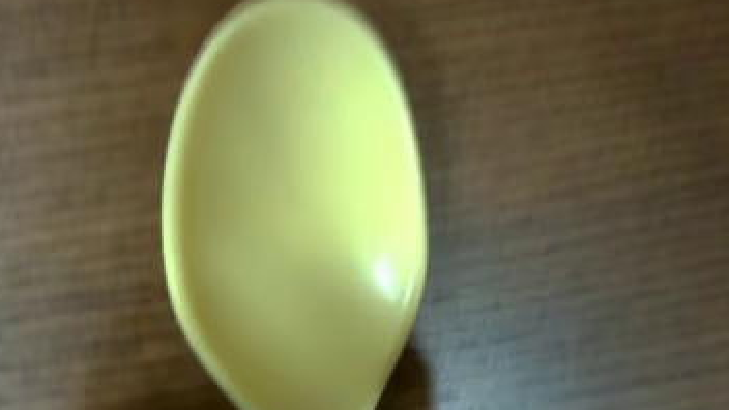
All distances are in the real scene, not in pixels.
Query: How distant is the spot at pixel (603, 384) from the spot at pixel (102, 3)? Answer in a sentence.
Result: The spot at pixel (102, 3) and the spot at pixel (603, 384) are 3.7 inches apart.
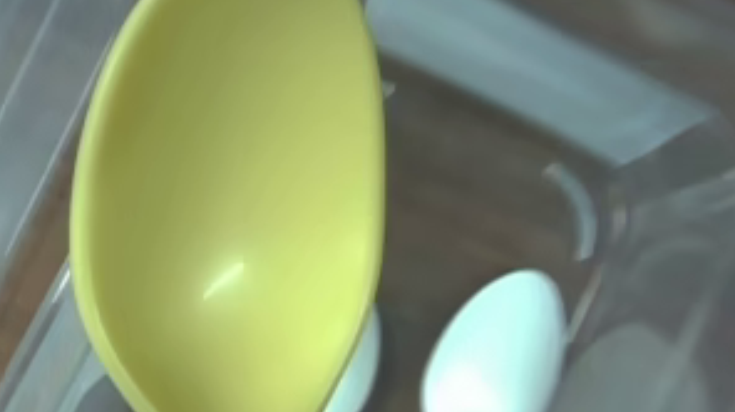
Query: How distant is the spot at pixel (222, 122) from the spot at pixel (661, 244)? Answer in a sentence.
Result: The spot at pixel (661, 244) and the spot at pixel (222, 122) are 8.5 inches apart.
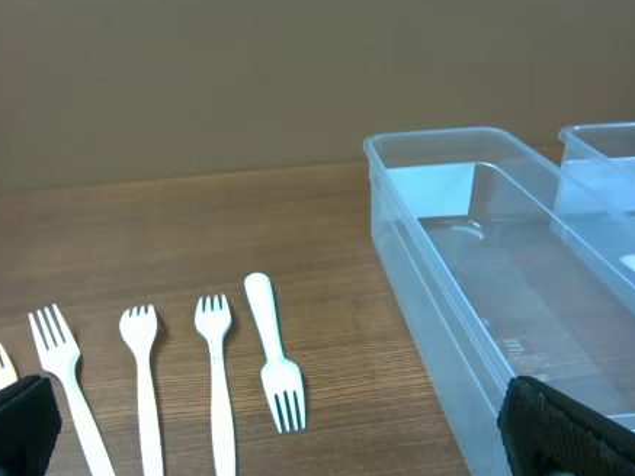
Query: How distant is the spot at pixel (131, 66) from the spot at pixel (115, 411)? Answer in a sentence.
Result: The spot at pixel (115, 411) and the spot at pixel (131, 66) are 15.7 inches apart.
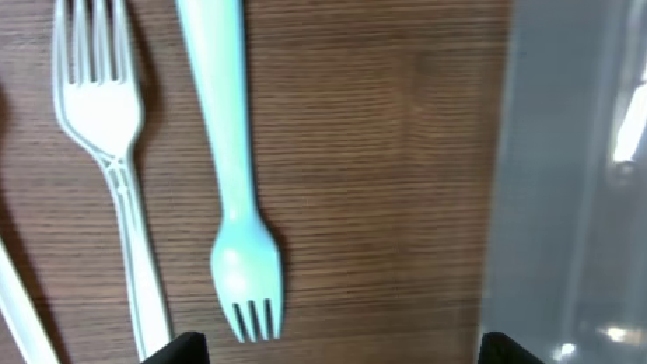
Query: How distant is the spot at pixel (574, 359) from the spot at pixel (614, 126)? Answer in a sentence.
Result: The spot at pixel (614, 126) and the spot at pixel (574, 359) are 4.2 inches apart.
